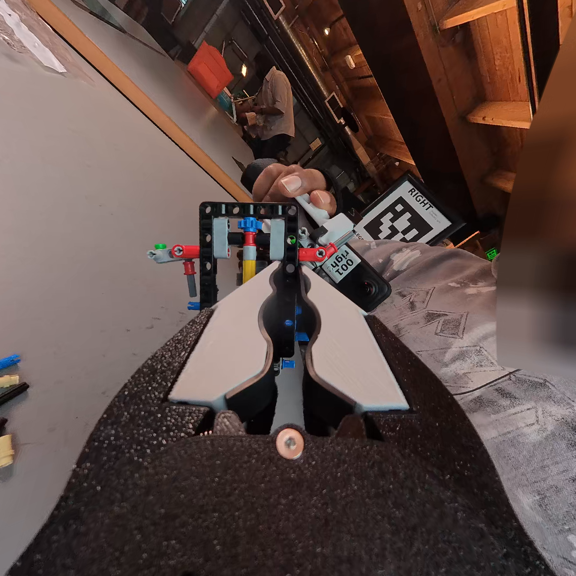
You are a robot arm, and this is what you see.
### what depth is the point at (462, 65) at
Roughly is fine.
About 3.18 m

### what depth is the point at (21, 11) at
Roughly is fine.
About 0.35 m

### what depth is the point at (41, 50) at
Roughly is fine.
About 0.34 m

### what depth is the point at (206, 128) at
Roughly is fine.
About 0.80 m

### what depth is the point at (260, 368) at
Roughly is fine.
About 0.07 m

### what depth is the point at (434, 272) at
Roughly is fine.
About 0.36 m

